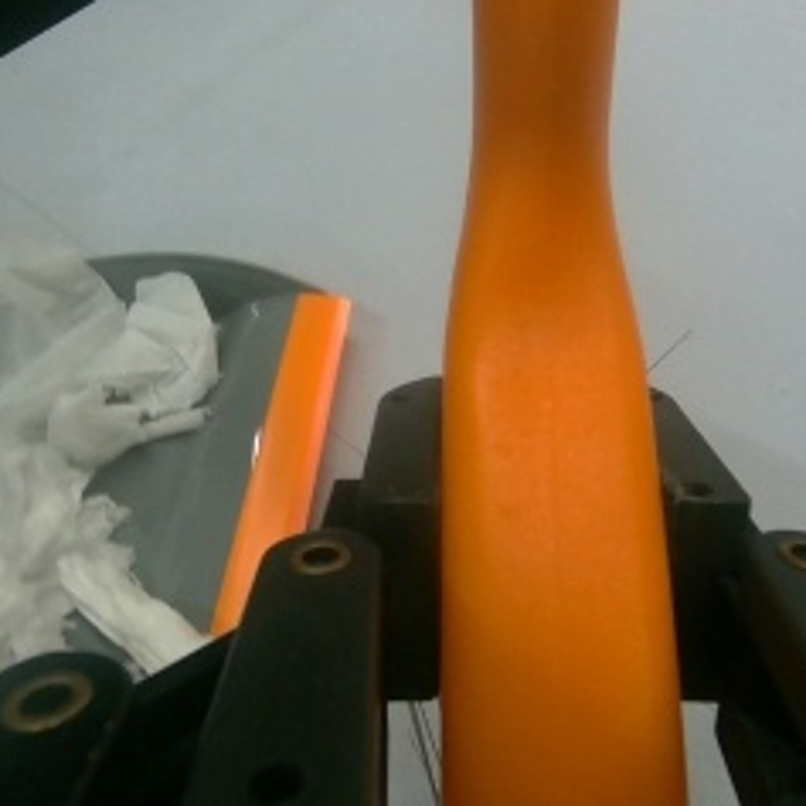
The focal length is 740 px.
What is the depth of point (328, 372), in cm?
22.7
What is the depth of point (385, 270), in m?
0.268
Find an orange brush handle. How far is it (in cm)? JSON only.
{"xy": [559, 634], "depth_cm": 7.0}
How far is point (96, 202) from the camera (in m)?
0.325
